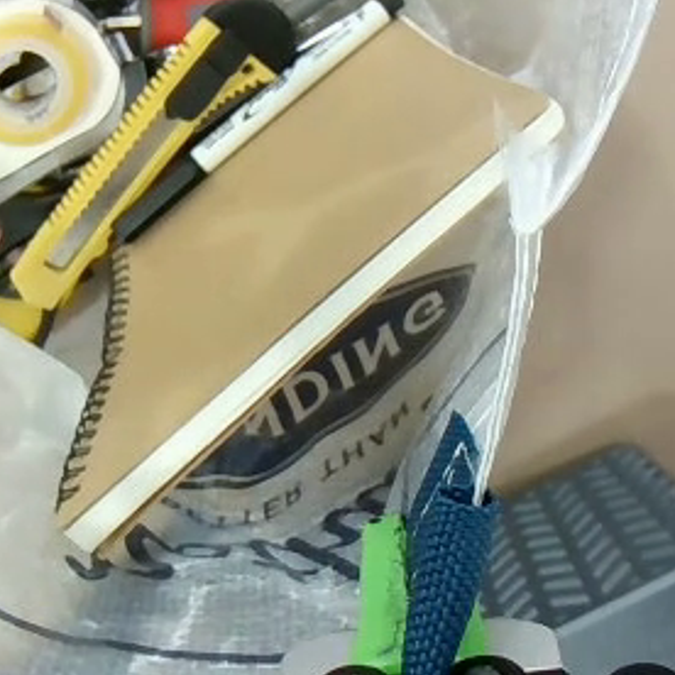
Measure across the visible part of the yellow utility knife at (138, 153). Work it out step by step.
Real size ≈ 9.9 cm
Edges: (13, 284), (278, 7)
Apparent size = sqrt((278 - 13)^2 + (284 - 7)^2) = 383 px
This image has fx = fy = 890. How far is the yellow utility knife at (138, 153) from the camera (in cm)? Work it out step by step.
Depth = focal length * real size / apparent size = 890 * 9.9 / 383 = 23.0 cm
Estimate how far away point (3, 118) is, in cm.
21.3
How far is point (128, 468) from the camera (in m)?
0.142
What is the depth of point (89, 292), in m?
0.237
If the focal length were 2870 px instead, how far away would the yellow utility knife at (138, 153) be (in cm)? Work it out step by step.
Depth = focal length * real size / apparent size = 2870 * 9.9 / 383 = 74.2 cm
